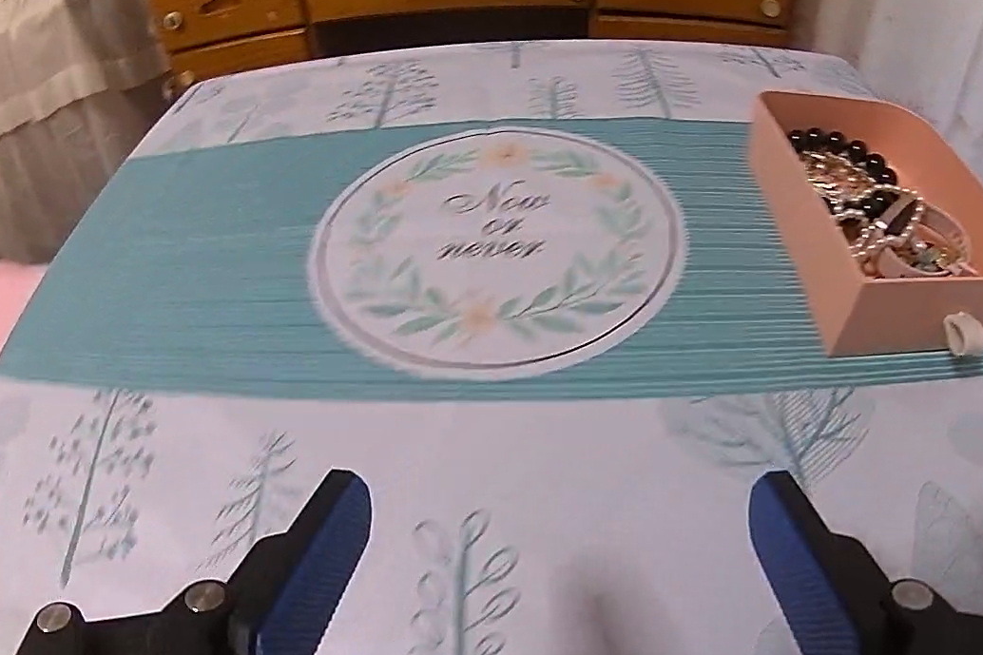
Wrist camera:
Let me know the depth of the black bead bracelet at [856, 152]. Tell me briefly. Roughly 337 millimetres.
